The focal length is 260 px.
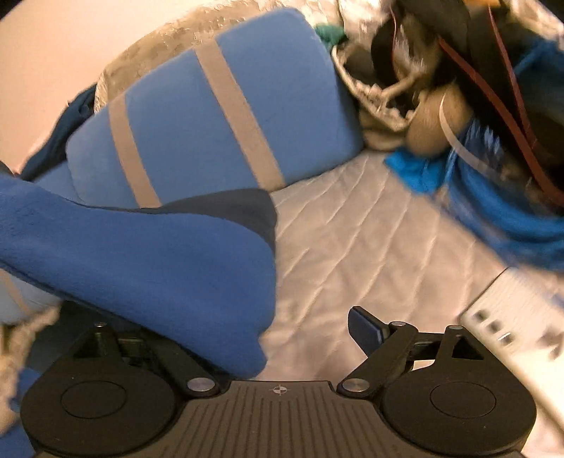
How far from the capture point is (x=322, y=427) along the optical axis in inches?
1.71

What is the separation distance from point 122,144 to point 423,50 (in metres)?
0.52

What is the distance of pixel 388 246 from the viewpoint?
24.7 cm

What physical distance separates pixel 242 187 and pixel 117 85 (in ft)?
1.37

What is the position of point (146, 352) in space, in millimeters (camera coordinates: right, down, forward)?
(-46, 36, 76)

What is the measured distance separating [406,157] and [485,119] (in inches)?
5.53

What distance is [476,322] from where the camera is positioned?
0.466 ft

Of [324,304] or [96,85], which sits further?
[96,85]

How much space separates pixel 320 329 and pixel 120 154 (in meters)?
0.44

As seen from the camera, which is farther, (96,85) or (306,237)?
(96,85)

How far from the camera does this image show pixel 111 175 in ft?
1.33

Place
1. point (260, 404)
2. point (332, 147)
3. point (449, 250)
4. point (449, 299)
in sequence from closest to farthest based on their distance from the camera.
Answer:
point (260, 404), point (449, 299), point (449, 250), point (332, 147)

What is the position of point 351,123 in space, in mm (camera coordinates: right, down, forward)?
(116, -203, 392)

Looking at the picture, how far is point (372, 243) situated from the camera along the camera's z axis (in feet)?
0.85

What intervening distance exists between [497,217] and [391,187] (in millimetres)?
151

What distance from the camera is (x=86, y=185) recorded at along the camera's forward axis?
0.41m

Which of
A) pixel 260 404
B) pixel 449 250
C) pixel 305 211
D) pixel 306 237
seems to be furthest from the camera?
pixel 305 211

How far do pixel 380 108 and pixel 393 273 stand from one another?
260 mm

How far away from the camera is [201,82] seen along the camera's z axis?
360 millimetres

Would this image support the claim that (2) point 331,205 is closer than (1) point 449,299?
No

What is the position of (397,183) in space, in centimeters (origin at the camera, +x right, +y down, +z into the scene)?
(15.5, -8.4, 32.2)

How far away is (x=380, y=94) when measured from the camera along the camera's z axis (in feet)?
1.06

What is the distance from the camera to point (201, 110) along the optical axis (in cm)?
37.3
